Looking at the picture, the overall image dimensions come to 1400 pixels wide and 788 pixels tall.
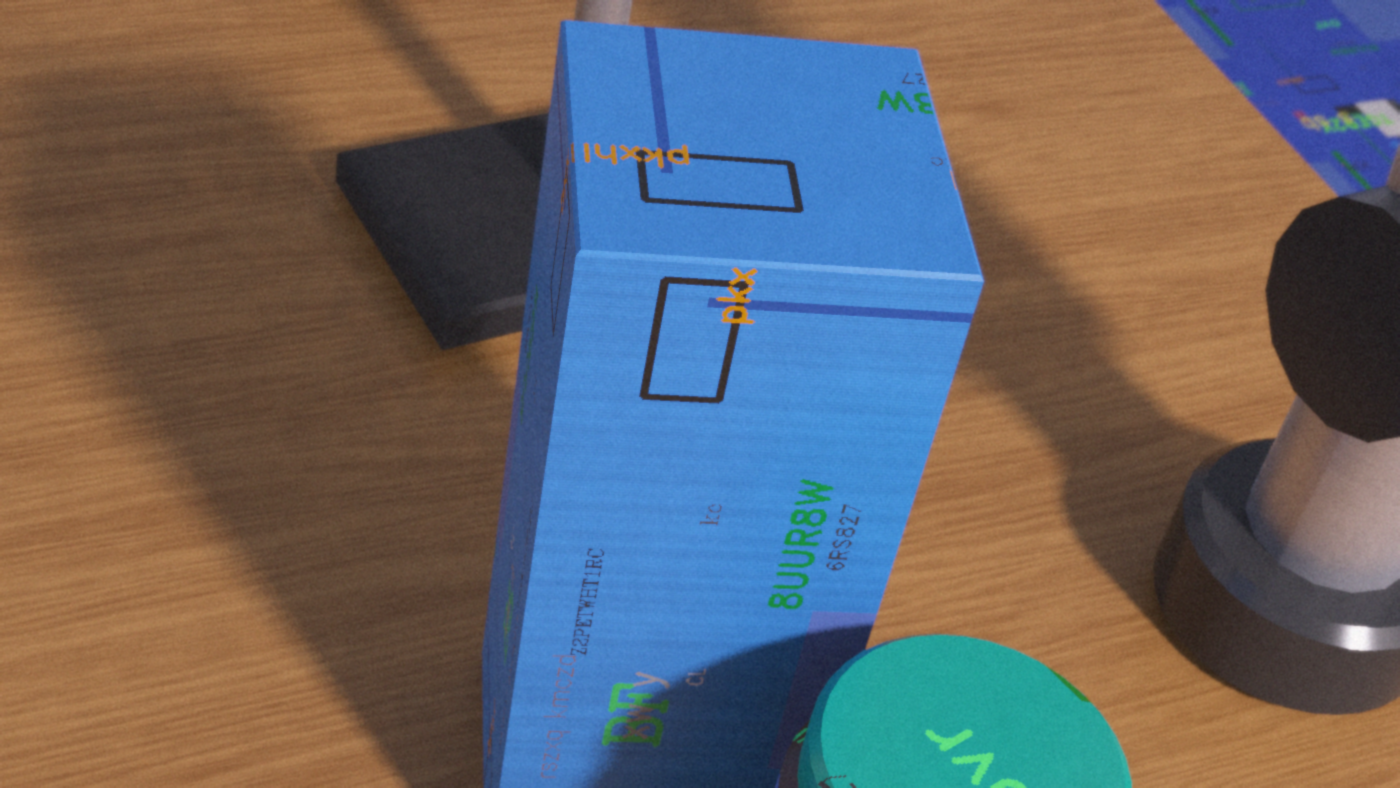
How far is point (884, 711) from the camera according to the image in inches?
15.24

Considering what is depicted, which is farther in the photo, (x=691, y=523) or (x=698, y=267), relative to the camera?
(x=691, y=523)

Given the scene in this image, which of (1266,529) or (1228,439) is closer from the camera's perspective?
(1266,529)

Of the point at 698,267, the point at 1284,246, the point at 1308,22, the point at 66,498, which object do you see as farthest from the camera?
the point at 1308,22

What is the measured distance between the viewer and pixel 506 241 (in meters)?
0.619

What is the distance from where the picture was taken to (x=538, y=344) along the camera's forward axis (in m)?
0.404

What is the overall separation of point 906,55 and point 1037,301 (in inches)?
10.68

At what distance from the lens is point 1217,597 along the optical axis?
539mm

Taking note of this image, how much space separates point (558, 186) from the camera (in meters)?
0.380

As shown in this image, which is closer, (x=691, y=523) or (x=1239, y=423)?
(x=691, y=523)

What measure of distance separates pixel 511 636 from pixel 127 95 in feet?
1.032

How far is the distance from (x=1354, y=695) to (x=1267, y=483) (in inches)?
2.38

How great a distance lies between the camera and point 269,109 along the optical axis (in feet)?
2.210

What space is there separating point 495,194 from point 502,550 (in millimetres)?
192

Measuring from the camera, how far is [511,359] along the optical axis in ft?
1.979

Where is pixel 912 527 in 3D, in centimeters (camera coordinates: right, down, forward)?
(6.0, 3.8, 57.8)

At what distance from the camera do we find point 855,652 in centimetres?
42.1

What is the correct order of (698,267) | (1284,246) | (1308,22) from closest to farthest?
1. (698,267)
2. (1284,246)
3. (1308,22)

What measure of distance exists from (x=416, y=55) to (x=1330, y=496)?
351 millimetres

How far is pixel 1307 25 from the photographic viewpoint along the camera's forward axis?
7.225ft

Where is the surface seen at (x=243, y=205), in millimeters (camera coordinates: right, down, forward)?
(-142, -59, 636)

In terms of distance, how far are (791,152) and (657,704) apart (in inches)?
4.92

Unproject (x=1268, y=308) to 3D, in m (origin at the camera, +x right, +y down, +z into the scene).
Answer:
(0.141, -0.021, 0.507)
